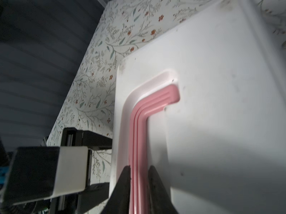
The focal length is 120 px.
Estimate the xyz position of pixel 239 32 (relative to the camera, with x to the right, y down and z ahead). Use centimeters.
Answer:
(6.6, -4.8, 8.2)

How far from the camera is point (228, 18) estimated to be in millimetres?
89

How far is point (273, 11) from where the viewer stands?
0.181 metres

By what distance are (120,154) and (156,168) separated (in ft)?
0.120

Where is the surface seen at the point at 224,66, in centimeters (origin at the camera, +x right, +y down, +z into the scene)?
(5.5, -2.6, 8.2)

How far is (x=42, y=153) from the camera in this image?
0.082 meters

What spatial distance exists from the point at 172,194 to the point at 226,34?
0.369 ft

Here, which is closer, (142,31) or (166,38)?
(166,38)

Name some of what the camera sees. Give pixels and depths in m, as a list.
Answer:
- pink handle (140, 129): 0.114 m

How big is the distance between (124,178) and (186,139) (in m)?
0.049

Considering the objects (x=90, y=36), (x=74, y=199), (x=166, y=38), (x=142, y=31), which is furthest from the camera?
(x=90, y=36)

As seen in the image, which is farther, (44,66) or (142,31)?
(44,66)

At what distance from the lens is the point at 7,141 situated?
1.639 ft

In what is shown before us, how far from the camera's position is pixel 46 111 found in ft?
1.866

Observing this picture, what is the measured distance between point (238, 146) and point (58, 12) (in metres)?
0.720

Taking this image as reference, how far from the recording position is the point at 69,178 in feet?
0.283

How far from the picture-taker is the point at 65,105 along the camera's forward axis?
0.539 metres

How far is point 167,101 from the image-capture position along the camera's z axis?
4.08 inches
